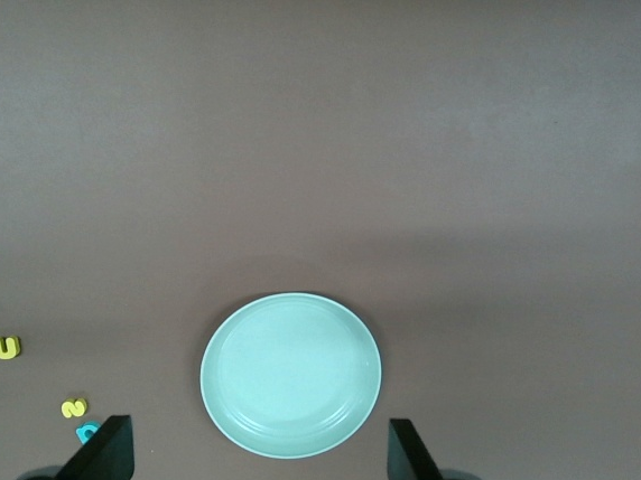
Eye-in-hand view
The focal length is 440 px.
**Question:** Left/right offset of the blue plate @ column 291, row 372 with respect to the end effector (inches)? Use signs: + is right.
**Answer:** 0.5

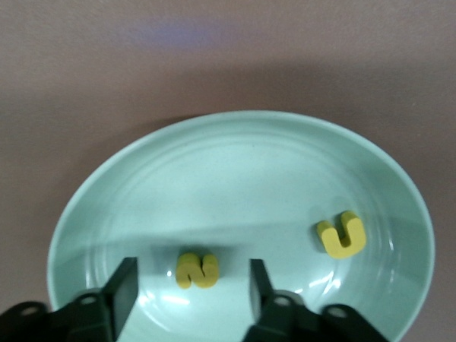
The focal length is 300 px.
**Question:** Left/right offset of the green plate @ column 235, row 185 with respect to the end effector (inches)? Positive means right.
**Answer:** 0.9

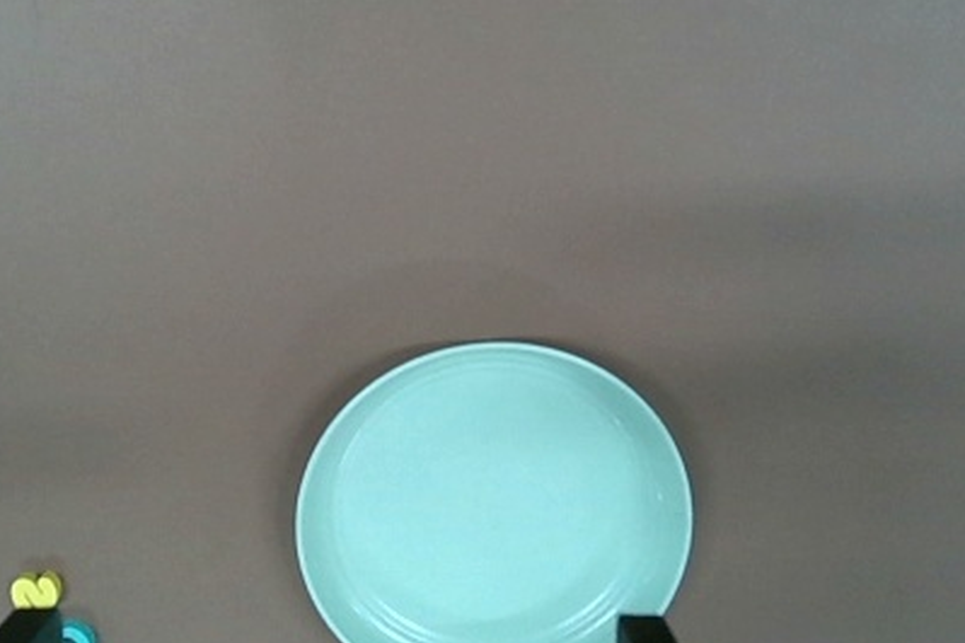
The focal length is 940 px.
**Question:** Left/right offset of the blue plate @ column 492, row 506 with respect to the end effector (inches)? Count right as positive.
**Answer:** 2.2

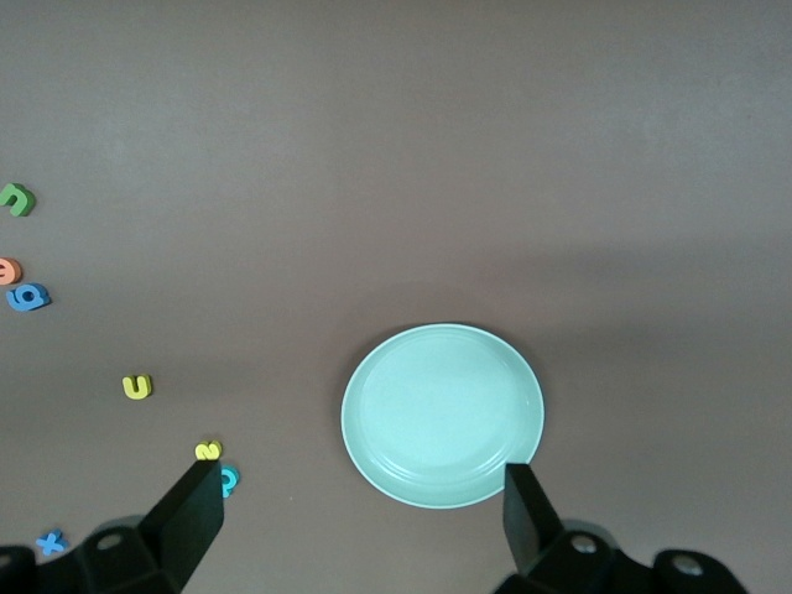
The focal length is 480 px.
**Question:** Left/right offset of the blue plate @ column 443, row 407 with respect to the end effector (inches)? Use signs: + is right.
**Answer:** 2.3

